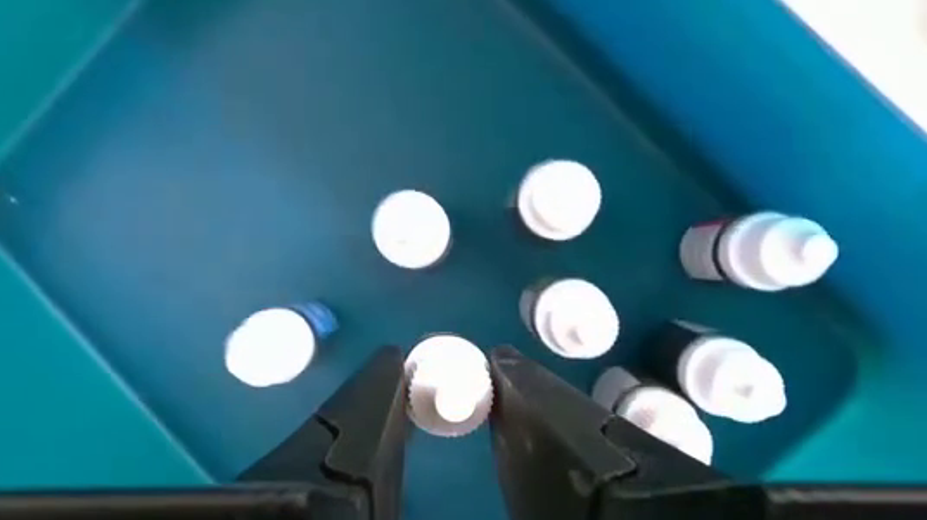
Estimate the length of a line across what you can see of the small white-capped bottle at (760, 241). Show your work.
Real span ≈ 1.7 cm
Edge pixels: (752, 287), (766, 212)
Apparent span = √((766 - 752)² + (287 - 212)²) = 76 px
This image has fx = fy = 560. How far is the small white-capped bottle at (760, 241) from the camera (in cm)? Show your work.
Depth = focal length × real span / apparent span = 560 × 1.7 / 76 = 12.5 cm
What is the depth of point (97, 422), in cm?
16.4
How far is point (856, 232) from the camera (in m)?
0.12
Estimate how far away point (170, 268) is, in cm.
17.7
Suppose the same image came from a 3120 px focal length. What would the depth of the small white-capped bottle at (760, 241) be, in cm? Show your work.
Depth = focal length × real span / apparent span = 3120 × 1.7 / 76 = 69.8 cm
